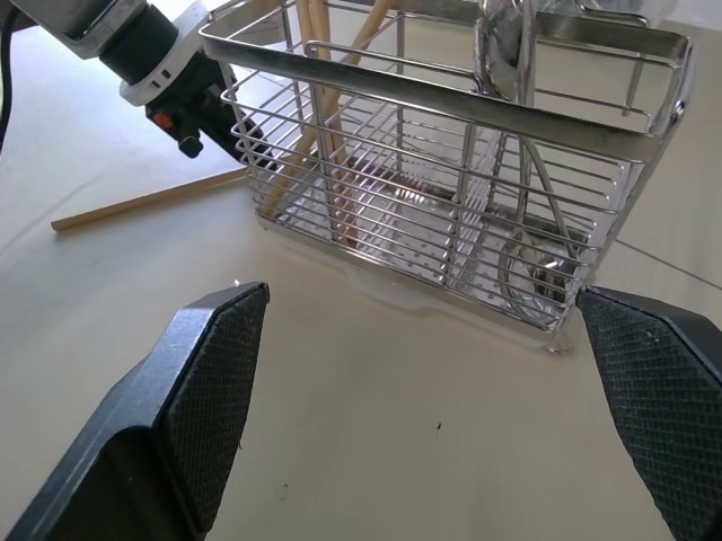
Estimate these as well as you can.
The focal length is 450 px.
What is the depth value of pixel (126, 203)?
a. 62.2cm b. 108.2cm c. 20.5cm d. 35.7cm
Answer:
d
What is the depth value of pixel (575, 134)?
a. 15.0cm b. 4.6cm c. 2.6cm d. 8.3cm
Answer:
a
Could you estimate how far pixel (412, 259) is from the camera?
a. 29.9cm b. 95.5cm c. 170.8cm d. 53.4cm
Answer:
a
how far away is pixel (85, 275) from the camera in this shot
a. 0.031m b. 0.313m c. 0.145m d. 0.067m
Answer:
b
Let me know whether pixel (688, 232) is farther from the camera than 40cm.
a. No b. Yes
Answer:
a
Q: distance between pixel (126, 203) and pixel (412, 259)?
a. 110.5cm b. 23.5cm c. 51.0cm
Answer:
b
